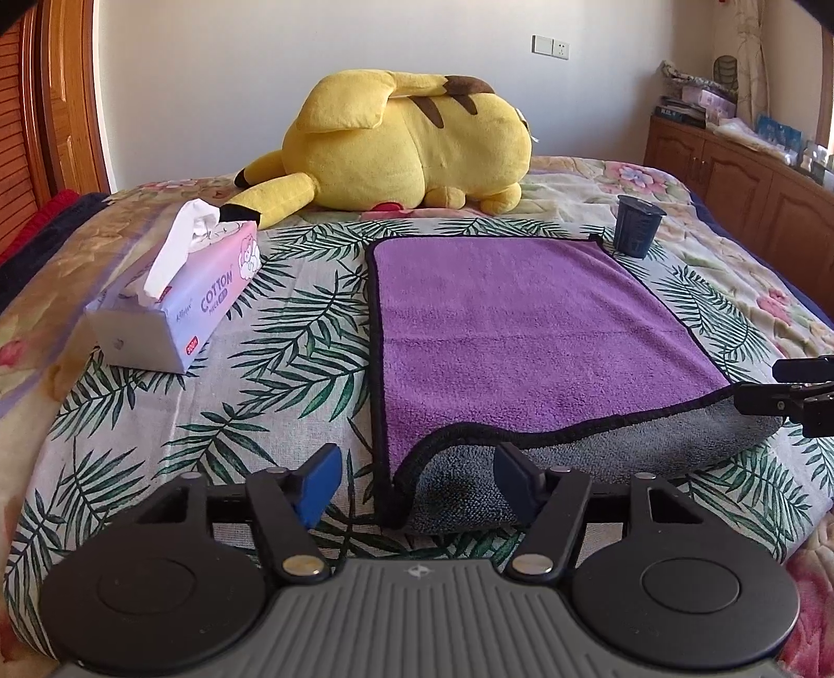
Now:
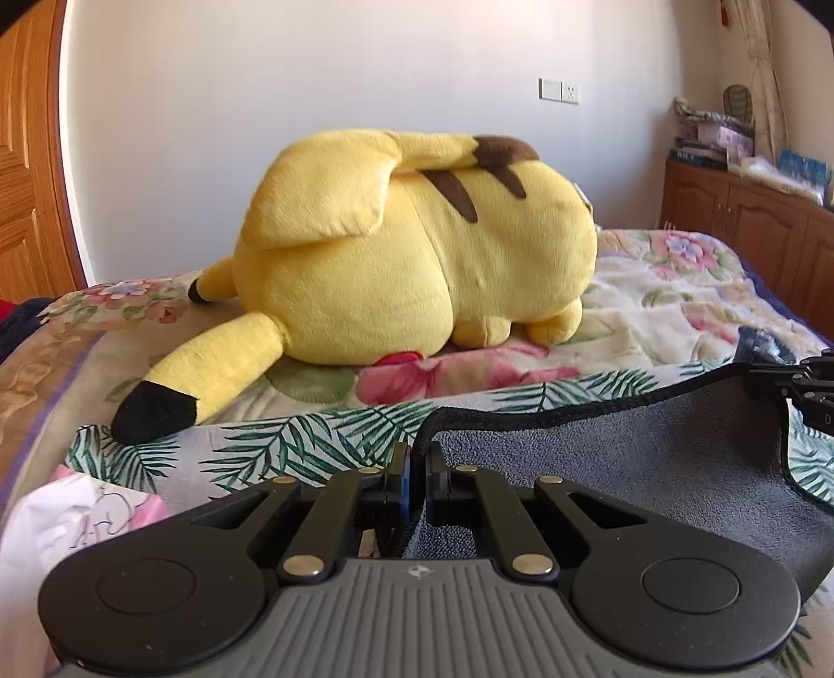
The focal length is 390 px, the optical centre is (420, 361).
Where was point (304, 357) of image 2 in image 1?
[326, 203]
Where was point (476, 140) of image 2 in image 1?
[446, 78]
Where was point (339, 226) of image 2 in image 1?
[356, 122]
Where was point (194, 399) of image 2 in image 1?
[259, 213]
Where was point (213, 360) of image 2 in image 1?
[273, 193]
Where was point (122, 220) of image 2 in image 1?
[150, 147]
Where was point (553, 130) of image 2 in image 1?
[542, 80]
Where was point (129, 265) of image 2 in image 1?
hidden
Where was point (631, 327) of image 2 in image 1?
[559, 209]
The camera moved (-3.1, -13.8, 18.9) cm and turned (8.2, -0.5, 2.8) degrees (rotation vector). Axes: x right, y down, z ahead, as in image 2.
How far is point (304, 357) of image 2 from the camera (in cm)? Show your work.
Same point in image 1: (326, 203)
Lens distortion: too large to triangulate
Depth ≈ 33.2 cm
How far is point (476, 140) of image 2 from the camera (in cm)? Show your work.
Same point in image 1: (446, 78)
Lens distortion: too large to triangulate
Depth ≈ 34.2 cm
